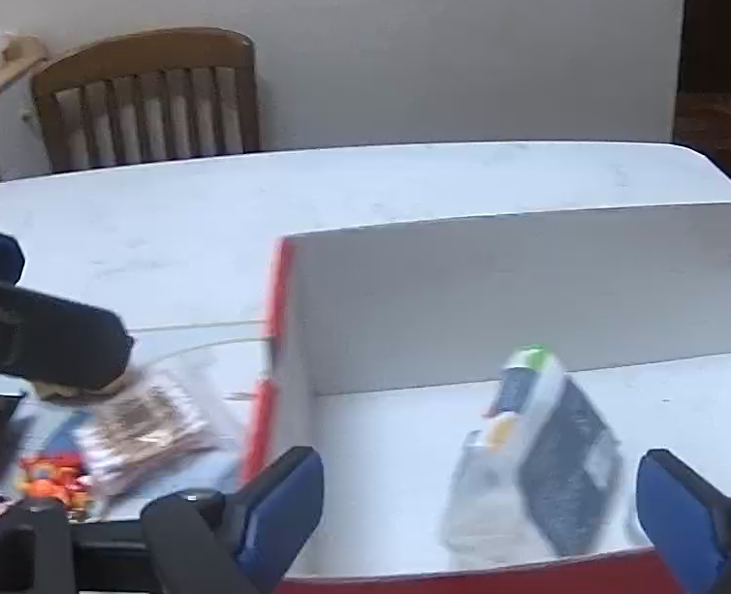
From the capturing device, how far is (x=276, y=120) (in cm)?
139.6

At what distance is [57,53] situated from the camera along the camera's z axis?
4.290 ft

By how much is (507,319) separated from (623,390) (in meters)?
0.082

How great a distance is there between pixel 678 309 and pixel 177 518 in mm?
366

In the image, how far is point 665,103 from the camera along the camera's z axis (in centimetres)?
138.3

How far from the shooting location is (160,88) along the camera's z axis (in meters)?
1.322

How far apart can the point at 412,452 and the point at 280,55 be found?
111.0 cm

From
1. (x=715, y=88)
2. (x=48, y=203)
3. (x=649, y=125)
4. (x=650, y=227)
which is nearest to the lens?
(x=650, y=227)

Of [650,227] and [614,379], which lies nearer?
[650,227]

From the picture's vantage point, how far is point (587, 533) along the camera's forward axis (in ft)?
0.975

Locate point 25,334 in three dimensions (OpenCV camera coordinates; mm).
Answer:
(-68, 7, 133)

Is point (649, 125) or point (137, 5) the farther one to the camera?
point (649, 125)

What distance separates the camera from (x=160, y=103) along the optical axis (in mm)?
1337

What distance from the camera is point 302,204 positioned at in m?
0.642

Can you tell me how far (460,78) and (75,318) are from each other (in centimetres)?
131.0

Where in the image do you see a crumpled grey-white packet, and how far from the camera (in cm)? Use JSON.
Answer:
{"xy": [548, 455], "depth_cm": 29.4}

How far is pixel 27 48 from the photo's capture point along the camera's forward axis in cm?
126.9

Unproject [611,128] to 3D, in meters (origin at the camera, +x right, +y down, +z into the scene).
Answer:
(0.504, -0.354, 1.414)
